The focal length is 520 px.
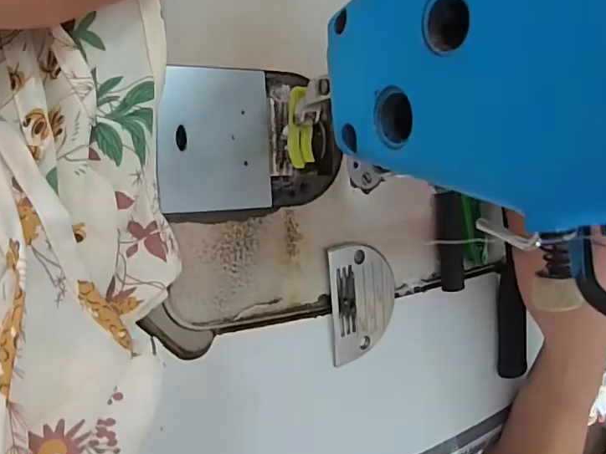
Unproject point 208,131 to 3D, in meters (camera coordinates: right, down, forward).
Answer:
(-0.041, -0.041, 0.219)

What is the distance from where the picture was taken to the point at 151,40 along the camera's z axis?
19.9 centimetres

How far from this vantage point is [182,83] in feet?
0.688

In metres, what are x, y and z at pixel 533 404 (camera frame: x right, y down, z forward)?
(0.168, 0.128, 0.326)

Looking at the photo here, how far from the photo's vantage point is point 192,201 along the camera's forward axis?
216 millimetres

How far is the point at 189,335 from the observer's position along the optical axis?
21.8cm

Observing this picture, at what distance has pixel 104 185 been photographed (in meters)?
0.179

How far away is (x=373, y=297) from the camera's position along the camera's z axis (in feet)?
0.894

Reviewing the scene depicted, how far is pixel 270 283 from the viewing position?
24.0 centimetres

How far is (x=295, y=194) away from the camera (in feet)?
0.813

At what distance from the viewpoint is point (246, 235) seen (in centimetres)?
23.2

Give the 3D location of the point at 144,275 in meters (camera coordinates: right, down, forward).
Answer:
(-0.060, 0.020, 0.192)
